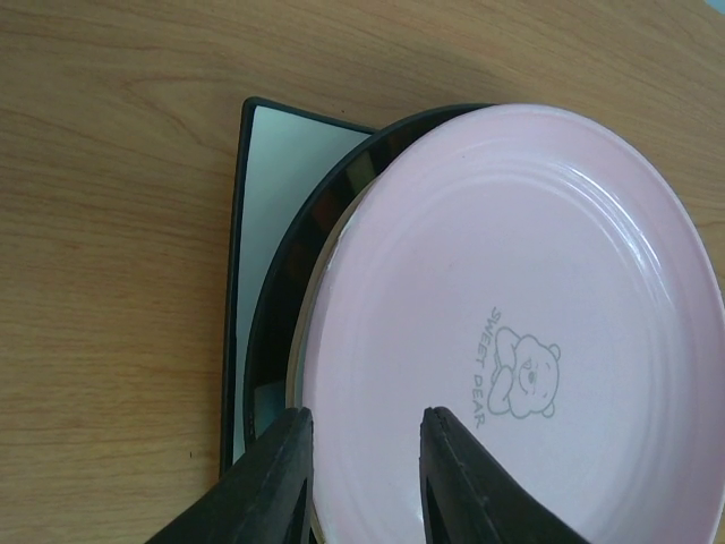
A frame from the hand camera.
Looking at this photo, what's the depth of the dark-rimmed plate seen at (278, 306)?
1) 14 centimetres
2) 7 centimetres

1)

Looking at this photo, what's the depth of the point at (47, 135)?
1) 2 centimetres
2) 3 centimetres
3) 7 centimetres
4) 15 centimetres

4)

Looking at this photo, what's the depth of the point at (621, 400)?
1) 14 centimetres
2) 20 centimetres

2)

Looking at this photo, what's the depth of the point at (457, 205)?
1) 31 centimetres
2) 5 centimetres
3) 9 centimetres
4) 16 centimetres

4)

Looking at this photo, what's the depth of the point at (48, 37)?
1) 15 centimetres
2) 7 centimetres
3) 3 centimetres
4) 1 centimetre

1)

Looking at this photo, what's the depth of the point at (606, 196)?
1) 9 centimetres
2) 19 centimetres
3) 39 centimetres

2)

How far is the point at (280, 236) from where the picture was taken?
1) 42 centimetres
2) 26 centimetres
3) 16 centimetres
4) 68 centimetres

3)

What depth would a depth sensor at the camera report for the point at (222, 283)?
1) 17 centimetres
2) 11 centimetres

1)

